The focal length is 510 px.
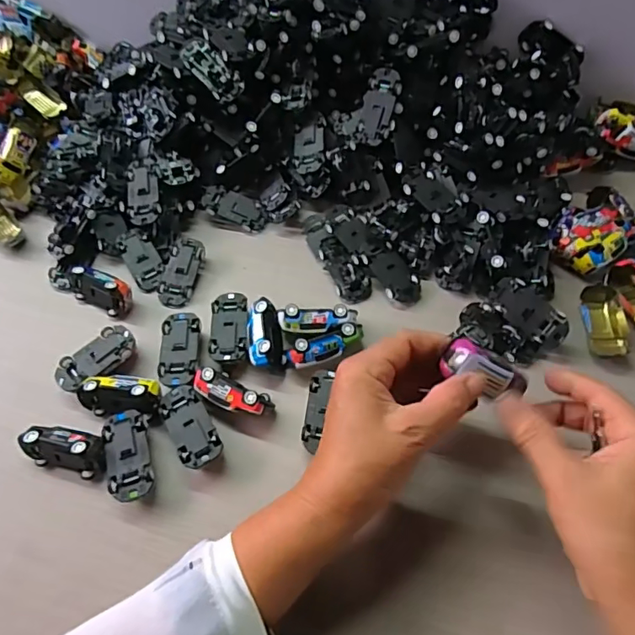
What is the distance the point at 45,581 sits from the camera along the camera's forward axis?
1.084 feet

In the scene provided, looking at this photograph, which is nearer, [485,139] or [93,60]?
[485,139]

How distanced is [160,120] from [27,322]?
210 millimetres

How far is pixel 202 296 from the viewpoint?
443 mm

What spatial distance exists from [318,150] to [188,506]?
0.317 m

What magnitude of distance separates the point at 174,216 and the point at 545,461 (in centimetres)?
36.0

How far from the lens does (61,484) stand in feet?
1.181

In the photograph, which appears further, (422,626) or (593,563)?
(422,626)

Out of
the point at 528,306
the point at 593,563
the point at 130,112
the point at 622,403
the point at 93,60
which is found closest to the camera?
the point at 593,563

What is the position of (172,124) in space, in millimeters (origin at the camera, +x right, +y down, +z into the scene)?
(-130, -172, 459)

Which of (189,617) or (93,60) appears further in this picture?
(93,60)

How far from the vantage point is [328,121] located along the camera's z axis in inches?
19.08

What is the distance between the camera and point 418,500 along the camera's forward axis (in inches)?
13.55

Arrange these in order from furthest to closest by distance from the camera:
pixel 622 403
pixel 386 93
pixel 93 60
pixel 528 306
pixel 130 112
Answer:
pixel 93 60
pixel 130 112
pixel 386 93
pixel 528 306
pixel 622 403

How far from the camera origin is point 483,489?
344 millimetres

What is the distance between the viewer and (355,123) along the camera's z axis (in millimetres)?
468

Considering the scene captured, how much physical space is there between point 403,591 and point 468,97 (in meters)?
0.389

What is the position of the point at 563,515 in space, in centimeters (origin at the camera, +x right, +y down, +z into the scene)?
(12.5, 10.1, 26.1)

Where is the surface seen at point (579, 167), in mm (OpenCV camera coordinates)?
(241, -138, 473)

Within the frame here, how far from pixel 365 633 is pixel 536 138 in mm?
395

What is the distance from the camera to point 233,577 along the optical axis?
26.7cm

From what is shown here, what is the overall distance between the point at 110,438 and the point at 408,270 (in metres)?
0.265

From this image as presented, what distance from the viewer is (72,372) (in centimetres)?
38.8
